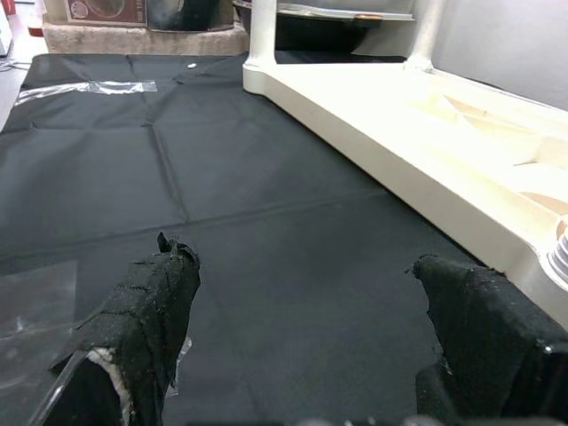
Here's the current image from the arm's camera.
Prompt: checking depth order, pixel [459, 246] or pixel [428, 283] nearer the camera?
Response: Of pixel [459, 246] and pixel [428, 283], the one in front from the camera's view is pixel [428, 283].

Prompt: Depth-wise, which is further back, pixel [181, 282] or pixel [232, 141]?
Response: Comparing pixel [232, 141] and pixel [181, 282], the more distant object is pixel [232, 141].

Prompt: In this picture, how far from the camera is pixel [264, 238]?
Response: From the viewpoint of this photo, pixel [264, 238] is 240 millimetres away.

